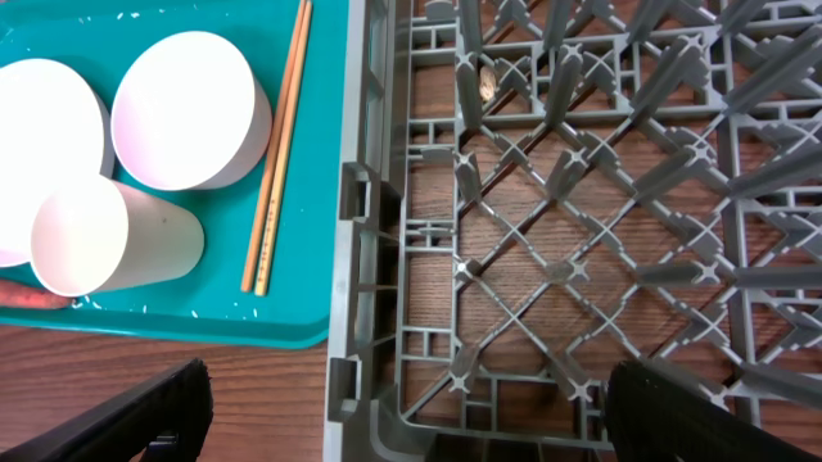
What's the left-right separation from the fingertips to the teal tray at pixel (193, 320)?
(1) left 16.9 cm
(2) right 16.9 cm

1

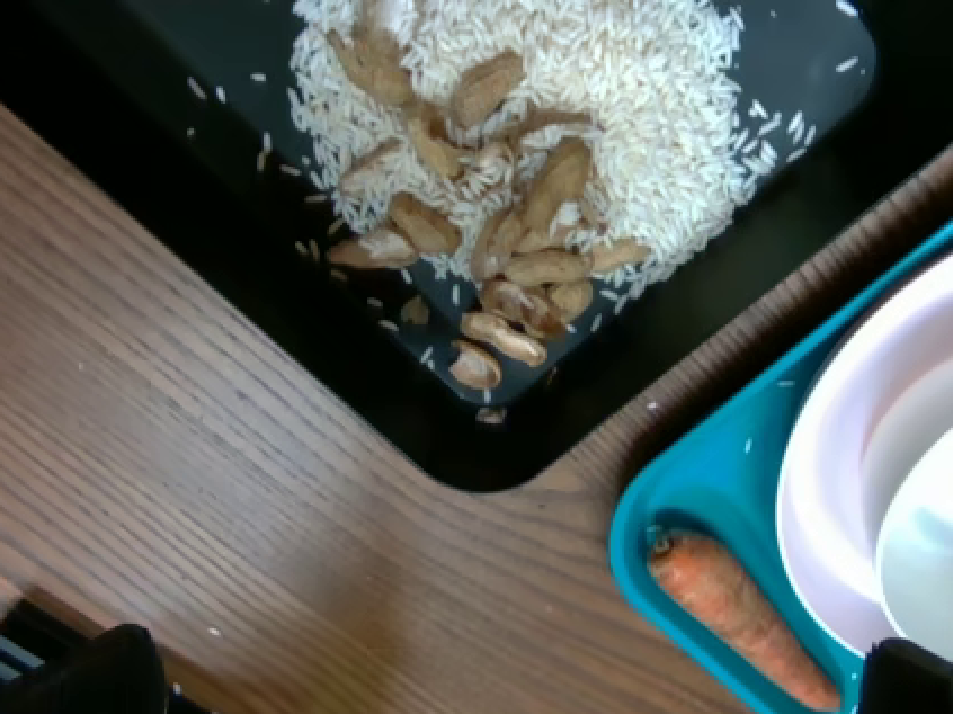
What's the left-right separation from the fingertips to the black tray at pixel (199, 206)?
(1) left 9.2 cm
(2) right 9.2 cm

1

